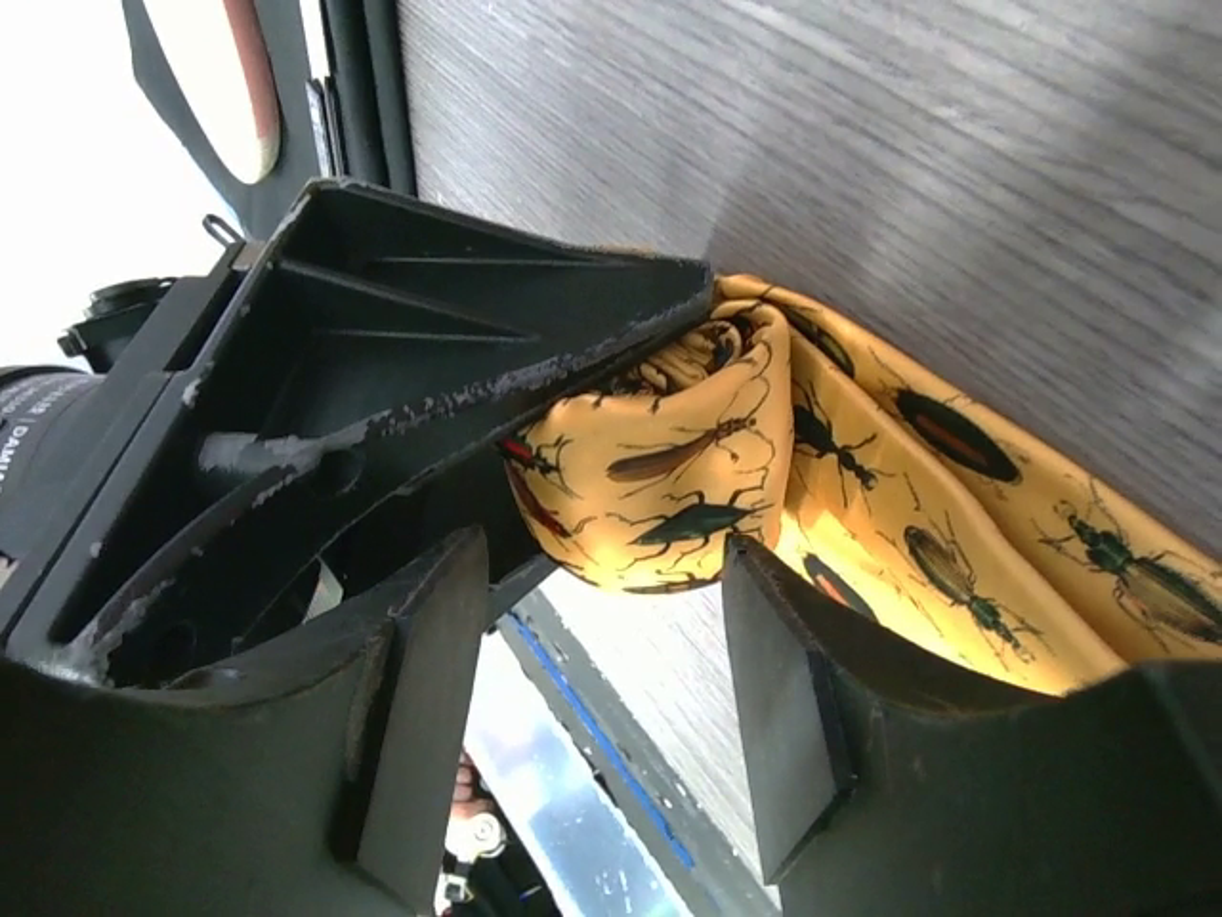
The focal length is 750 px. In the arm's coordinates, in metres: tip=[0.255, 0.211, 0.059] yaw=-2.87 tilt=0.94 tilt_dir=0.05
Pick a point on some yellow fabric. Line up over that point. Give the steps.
Yellow fabric: at (783, 428)
Going straight down, the gripper lands at: (772, 455)
Gap right in the image ≈ 0.014 m
Gap up in the image ≈ 0.023 m
Image right, in the arm's axes = (cos(yaw), sin(yaw)) = (cos(-2.87), sin(-2.87)) = (-0.963, -0.268)
Image up, in the arm's axes = (-sin(yaw), cos(yaw)) = (0.268, -0.963)
Move = gap right · image right + gap up · image up = 0.014 · (-0.963, -0.268) + 0.023 · (0.268, -0.963) = (-0.007, -0.026) m
New position = tip + move = (0.255, 0.211) + (-0.007, -0.026) = (0.248, 0.185) m
Distance to move = √((-0.007)² + (-0.026)²) = 0.027 m
Lined up before the move (within 0.02 m)? 0.027 ≥ 0.02, so no
